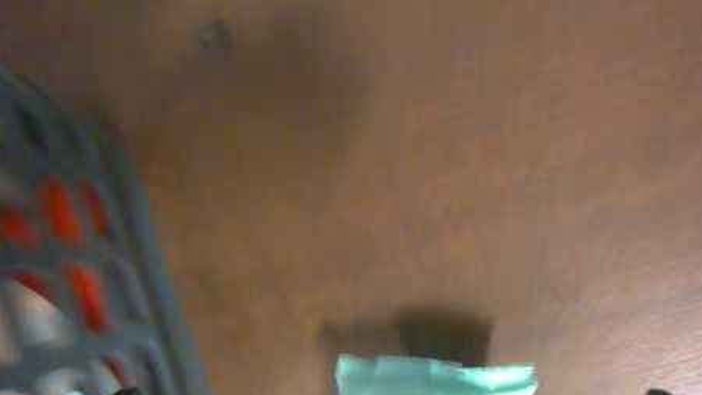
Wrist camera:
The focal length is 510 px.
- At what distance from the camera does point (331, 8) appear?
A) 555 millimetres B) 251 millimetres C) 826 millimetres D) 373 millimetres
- B
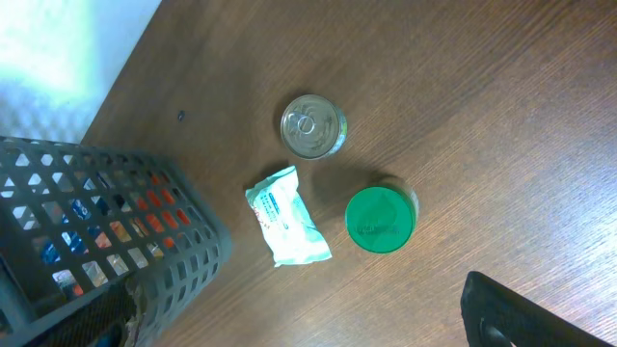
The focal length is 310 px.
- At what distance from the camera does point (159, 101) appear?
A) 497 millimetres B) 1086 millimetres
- A
